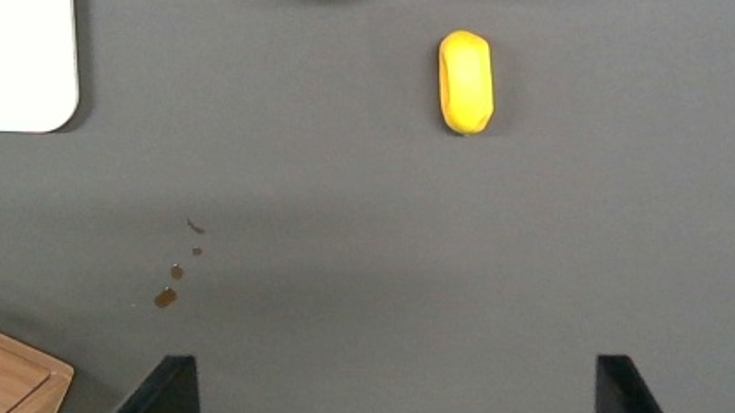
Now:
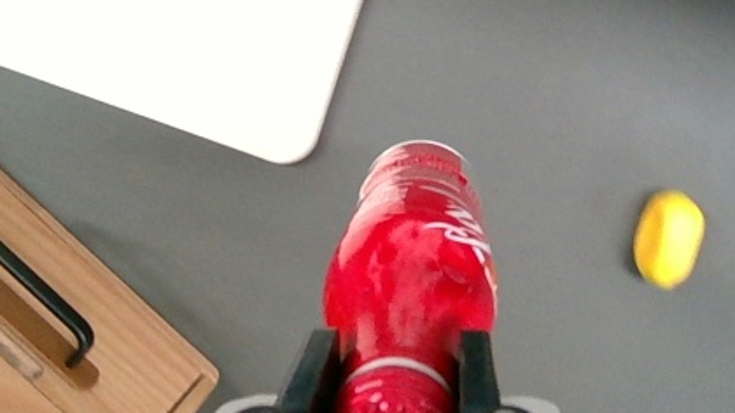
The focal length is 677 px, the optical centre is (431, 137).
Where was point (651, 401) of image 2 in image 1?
[518, 259]
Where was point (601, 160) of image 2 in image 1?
[375, 23]
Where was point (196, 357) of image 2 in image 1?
[43, 359]
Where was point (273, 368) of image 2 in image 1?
[127, 346]
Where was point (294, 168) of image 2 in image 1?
[69, 133]
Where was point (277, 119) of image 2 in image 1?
[35, 88]
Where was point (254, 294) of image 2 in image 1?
[79, 277]
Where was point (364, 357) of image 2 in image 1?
out of view
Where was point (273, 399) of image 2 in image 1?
on the gripper
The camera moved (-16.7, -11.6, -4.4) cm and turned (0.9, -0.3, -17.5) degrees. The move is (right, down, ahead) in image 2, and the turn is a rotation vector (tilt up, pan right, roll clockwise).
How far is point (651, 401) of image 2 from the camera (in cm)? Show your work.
Match in image 1: (518, 259)
Lens distortion: small
Without the rotation = (518, 259) rotated by (-0.9, 0.3, 17.5) degrees = (479, 291)
Shift in x = 479 - 651 = -172 px
Pixels from centre = 479 - 431 = 48 px
Depth = (focal length * move right - pixels from centre * move ahead) / shift = (677 * (-16.7) - 48 * (-4.4)) / (-172) = (-11305.9 - (-211.2)) / (-172) = -11094.7 / (-172) = 64.5 cm
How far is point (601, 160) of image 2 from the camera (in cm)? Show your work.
Match in image 1: (375, 23)
Lens distortion: small
Without the rotation = (375, 23) rotated by (-0.9, 0.3, 17.5) degrees = (414, 23)
Shift in x = 414 - 601 = -187 px
Pixels from centre = 414 - 431 = -17 px
Depth = (focal length * move right - pixels from centre * move ahead) / shift = (677 * (-16.7) - (-17) * (-4.4)) / (-187) = (-11305.9 - 74.8) / (-187) = -11380.7 / (-187) = 60.9 cm
